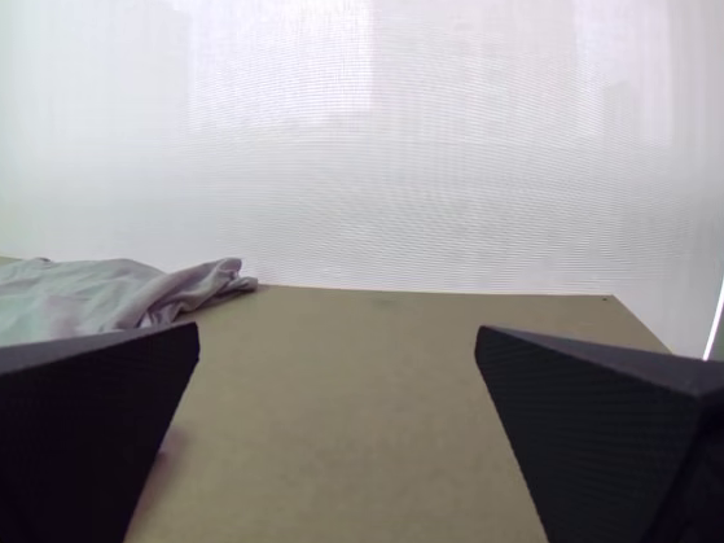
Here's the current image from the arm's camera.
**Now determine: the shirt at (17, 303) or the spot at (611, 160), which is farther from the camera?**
spot at (611, 160)

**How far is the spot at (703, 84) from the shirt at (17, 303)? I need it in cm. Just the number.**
100.5

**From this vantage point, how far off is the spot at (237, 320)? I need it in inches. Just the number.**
18.7

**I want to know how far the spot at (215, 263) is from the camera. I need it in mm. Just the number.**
563

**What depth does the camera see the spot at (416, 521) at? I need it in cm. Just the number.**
22.4

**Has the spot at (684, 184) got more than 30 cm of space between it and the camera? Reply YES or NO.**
YES

